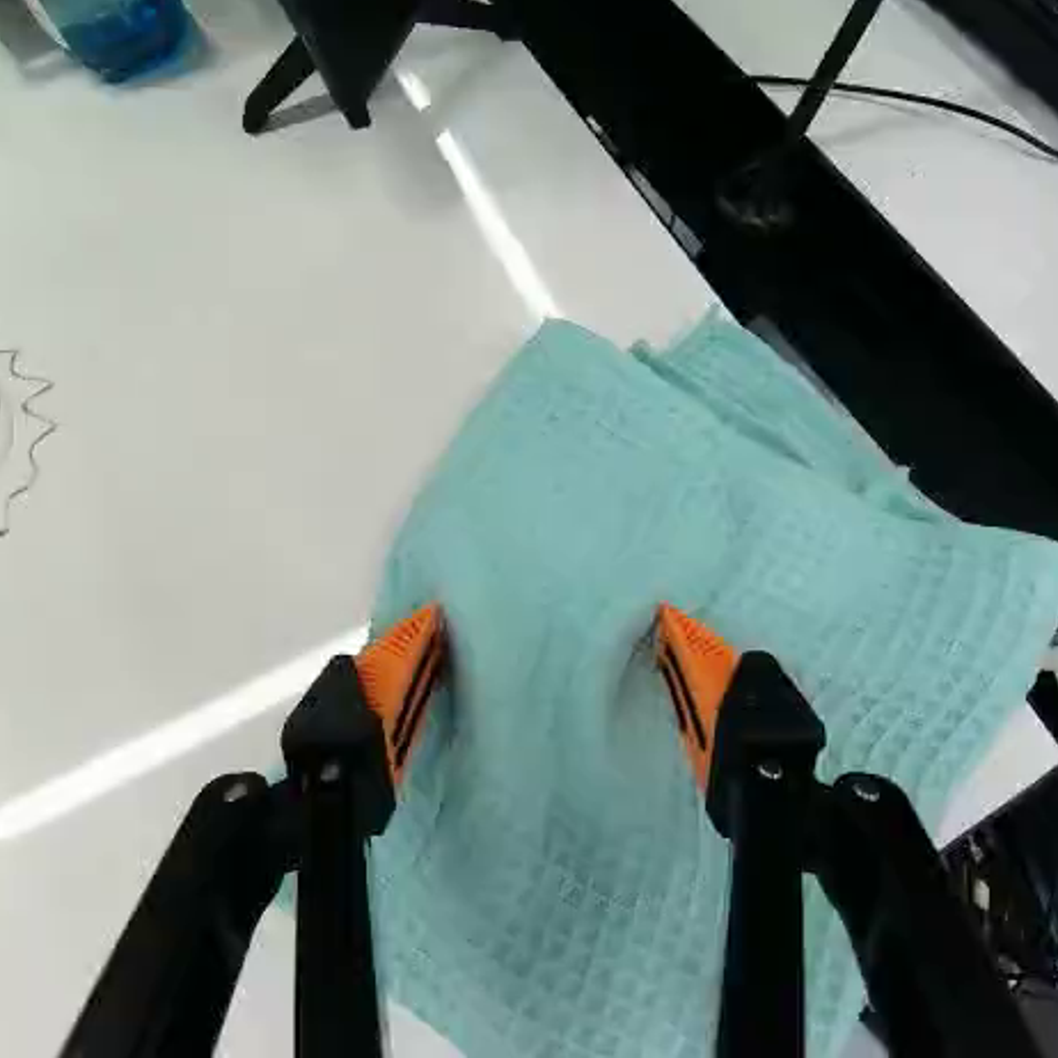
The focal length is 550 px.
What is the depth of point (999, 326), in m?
0.240
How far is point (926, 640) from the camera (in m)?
0.190
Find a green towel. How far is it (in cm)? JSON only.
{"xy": [550, 857], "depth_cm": 18.0}
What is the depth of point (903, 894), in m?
0.095
